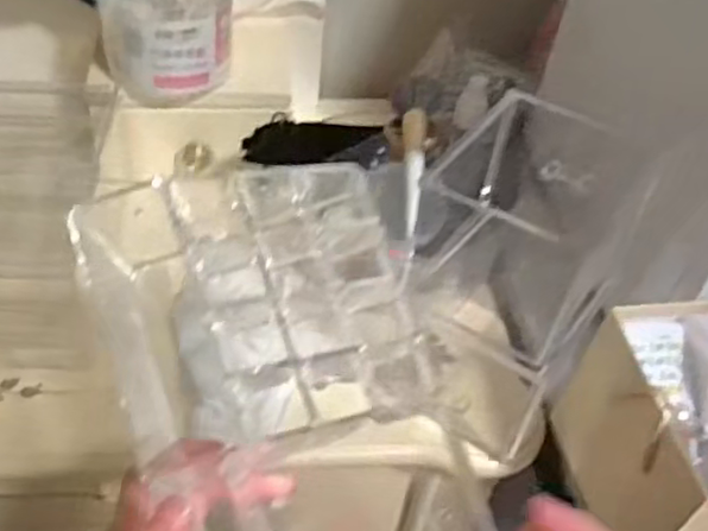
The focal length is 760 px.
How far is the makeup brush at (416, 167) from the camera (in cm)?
61.3
